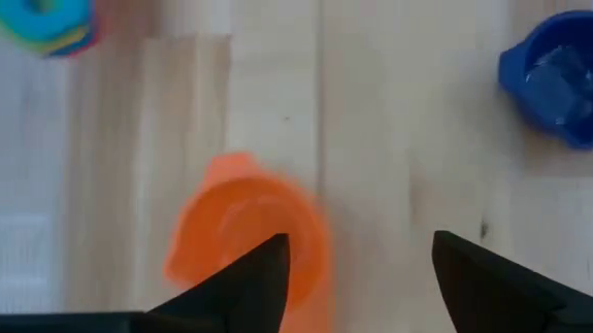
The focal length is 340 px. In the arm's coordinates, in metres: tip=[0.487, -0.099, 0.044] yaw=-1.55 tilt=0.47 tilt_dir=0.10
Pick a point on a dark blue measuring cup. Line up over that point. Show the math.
Dark blue measuring cup: pixel (578, 72)
Going straight down, the gripper lands at: (356, 242)
Error right in the image ≈ 0.100 m
Error up in the image ≈ 0.075 m
Image right, in the arm's axes = (cos(yaw), sin(yaw)) = (cos(-1.55), sin(-1.55)) = (0.021, -1.000)
Image up, in the arm's axes = (-sin(yaw), cos(yaw)) = (1.000, 0.021)
Move = error right × image right + error up × image up = 0.100 × (0.021, -1.000) + 0.075 × (1.000, 0.021) = (0.077, -0.098) m
Target = tip + move = (0.487, -0.099) + (0.077, -0.098) = (0.564, -0.197) m
Length of the move = √(0.077² + (-0.098)²) = 0.125 m
Already lined up (within 0.02 m)? 0.125 ≥ 0.02, so no
